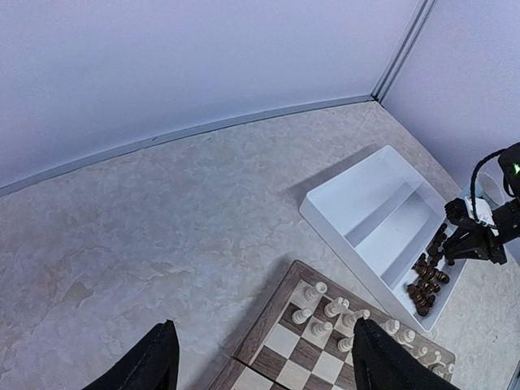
For the next grasp on the white tray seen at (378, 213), shift left or shift right?
Answer:
right
What offset, measured in the gripper's frame, separates the fingertips from the board seen at (282, 349) in mm? A rough figure will do. Leave out the unit. Positive means right and up and forward.
Answer:
22, -182, 113
Measured only along the gripper's pointing direction, how far away from the fingertips is the white tray in mm? A rough figure will do. Leave out the unit.
Answer:
341
